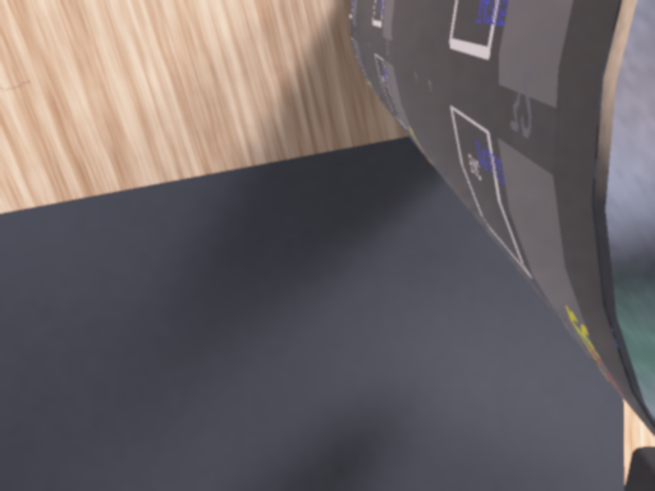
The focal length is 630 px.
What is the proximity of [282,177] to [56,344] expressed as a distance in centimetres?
7.7

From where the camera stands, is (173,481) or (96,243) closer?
(96,243)

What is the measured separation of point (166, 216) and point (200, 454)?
0.074m

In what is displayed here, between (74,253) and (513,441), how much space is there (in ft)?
0.446

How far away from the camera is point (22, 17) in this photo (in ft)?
0.462

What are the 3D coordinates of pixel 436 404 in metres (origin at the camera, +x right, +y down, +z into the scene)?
(0.032, 0.046, 0.182)

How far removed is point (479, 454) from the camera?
7.46 inches

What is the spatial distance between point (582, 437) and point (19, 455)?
0.166m

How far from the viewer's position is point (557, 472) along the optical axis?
193 millimetres

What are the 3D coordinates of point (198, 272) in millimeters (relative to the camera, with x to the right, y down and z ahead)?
(-34, 7, 164)

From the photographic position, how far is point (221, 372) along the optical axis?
17.5cm

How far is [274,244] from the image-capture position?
0.162 m

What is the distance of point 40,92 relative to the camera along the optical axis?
0.482 feet

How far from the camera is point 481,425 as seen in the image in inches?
7.30

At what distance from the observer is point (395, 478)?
19.1cm

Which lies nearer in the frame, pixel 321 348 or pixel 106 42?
pixel 106 42
